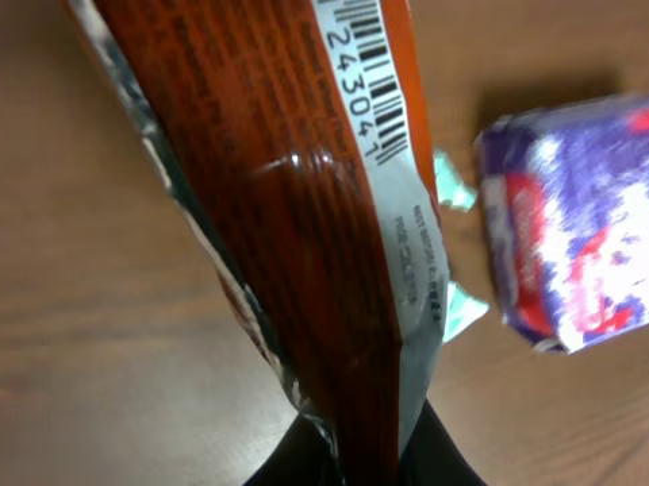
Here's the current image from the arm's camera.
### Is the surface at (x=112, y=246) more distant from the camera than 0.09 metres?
Yes.

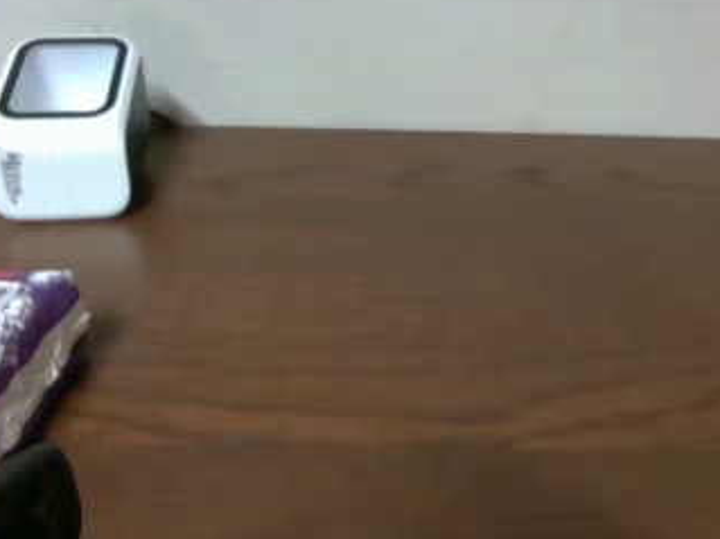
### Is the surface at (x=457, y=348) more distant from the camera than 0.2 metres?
Yes.

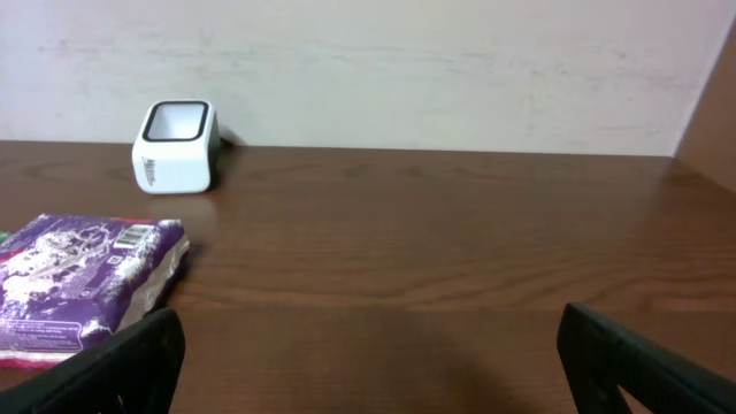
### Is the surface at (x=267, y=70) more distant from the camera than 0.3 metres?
Yes.

